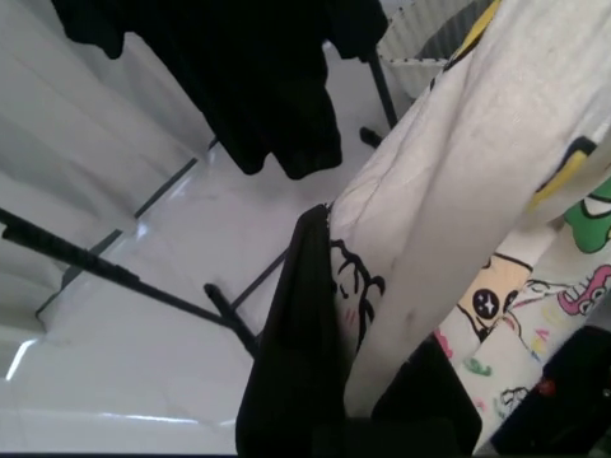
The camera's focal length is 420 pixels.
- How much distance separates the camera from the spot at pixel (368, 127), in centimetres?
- Approximately 138.9 centimetres.
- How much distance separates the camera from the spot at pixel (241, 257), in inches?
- Approximately 53.9 inches.
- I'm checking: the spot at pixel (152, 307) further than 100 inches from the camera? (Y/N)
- N.
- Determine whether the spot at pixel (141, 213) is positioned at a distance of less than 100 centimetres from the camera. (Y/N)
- N.
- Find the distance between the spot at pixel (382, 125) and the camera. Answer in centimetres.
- Approximately 137.3 centimetres.
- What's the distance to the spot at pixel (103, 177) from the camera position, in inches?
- Approximately 58.3 inches.
